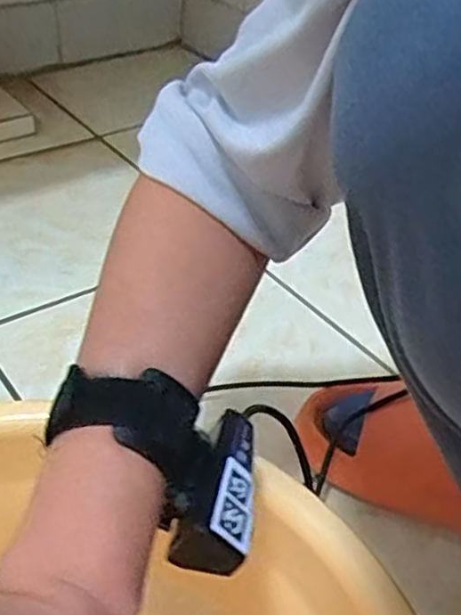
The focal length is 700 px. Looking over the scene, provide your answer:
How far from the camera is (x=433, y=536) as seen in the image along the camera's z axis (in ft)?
1.724

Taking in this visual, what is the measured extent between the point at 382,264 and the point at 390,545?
1.141ft

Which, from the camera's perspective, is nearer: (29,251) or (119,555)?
(119,555)

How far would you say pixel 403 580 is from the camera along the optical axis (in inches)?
19.77

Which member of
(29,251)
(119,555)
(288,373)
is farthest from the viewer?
(29,251)

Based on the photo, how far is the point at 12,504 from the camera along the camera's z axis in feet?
1.431

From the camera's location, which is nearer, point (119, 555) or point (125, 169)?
point (119, 555)

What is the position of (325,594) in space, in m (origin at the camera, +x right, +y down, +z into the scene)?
(0.050, 0.152, 0.370)

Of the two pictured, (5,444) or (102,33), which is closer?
(5,444)

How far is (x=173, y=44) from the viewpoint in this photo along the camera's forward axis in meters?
1.278

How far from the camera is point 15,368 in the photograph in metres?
0.634

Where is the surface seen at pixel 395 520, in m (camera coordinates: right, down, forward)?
(0.125, 0.161, 0.533)

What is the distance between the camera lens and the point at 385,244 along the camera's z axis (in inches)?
8.93

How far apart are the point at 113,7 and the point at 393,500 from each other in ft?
3.563

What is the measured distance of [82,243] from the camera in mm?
789

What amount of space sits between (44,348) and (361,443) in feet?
1.003

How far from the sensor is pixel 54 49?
127.6 centimetres

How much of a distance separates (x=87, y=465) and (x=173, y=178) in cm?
13.4

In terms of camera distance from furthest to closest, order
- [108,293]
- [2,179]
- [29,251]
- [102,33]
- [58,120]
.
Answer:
[102,33] > [58,120] > [2,179] > [29,251] > [108,293]

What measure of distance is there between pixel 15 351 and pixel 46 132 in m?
0.485

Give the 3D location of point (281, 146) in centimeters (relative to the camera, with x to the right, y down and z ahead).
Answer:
(2.0, -6.3, 28.0)

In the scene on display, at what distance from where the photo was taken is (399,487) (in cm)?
53.4

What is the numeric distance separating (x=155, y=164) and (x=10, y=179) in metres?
0.671
